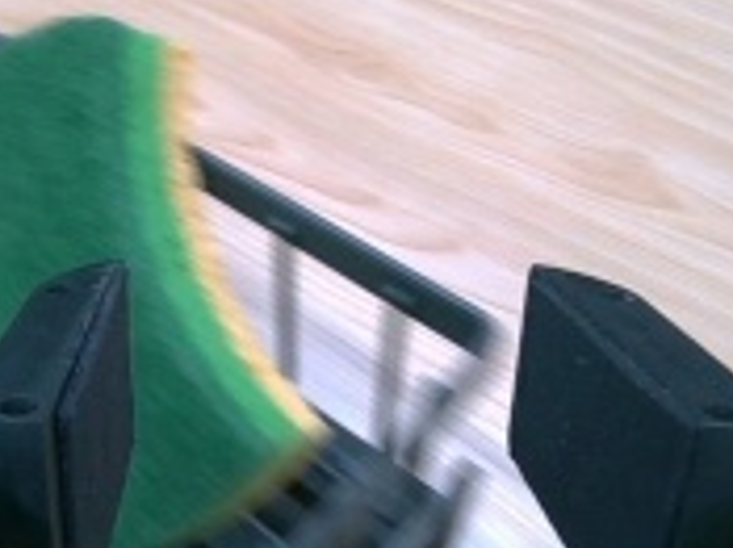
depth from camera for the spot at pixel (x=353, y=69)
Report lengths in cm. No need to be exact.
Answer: 37 cm
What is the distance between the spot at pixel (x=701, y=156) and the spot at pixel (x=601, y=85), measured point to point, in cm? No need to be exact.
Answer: 5 cm
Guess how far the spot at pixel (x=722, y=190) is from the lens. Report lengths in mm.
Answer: 331 mm
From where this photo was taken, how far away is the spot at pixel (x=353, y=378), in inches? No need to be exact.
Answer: 11 in
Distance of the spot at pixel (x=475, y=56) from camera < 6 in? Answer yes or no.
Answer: no
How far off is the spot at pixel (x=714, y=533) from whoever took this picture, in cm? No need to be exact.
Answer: 8 cm
